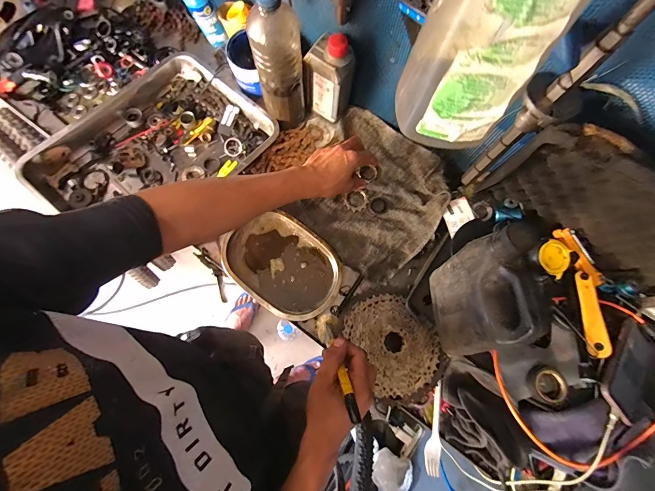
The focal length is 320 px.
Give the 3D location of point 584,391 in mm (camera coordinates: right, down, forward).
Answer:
(389, 221, 482)

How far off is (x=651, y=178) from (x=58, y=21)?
101.1 centimetres

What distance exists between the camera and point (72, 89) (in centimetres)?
65.3

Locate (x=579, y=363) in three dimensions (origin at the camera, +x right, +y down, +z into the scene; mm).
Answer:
(377, 177, 477)

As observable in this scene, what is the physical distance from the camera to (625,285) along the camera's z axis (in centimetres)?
52.6

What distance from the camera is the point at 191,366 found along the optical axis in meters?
0.412

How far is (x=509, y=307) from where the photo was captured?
35.8 cm

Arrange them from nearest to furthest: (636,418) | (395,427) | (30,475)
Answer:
(30,475)
(636,418)
(395,427)

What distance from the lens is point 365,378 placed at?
41.5 centimetres

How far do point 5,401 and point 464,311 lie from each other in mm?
425

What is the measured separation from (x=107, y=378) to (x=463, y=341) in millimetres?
391

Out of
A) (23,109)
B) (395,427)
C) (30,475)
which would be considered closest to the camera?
(30,475)

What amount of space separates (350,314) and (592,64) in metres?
0.447

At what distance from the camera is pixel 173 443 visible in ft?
0.906

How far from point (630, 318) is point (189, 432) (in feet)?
2.120

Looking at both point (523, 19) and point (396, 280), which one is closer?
point (523, 19)

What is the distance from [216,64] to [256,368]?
2.060 ft

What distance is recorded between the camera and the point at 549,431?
1.552 feet

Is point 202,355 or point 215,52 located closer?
point 202,355

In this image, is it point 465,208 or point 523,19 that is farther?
point 465,208

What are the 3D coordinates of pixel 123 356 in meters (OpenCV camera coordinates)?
(-0.185, 0.101, 0.290)

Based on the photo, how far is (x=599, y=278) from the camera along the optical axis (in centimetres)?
52.9

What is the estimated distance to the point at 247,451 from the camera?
384 millimetres
